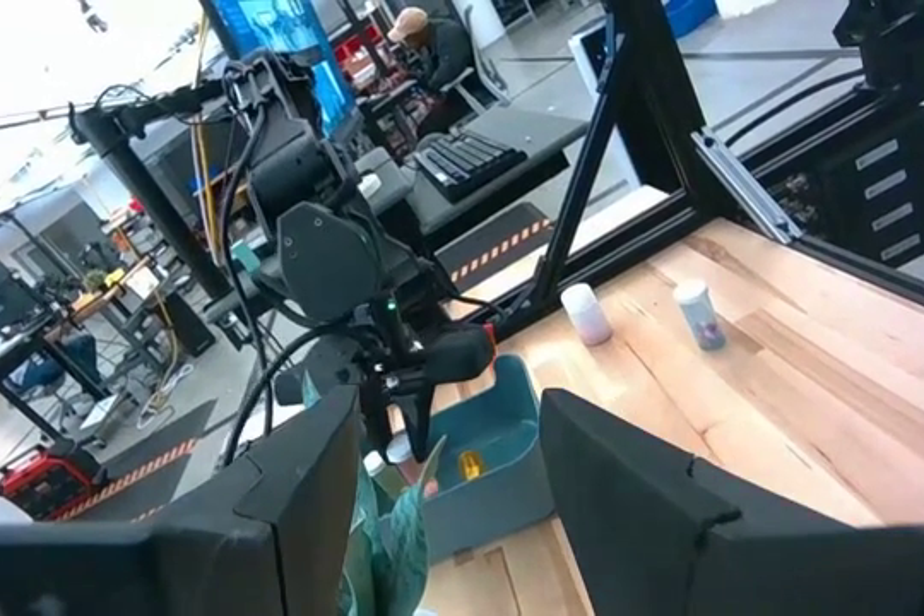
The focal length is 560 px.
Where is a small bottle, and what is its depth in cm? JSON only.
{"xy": [577, 296], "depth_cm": 56.1}
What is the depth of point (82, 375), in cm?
400.7
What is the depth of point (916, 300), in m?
0.407
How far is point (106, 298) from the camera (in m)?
4.030
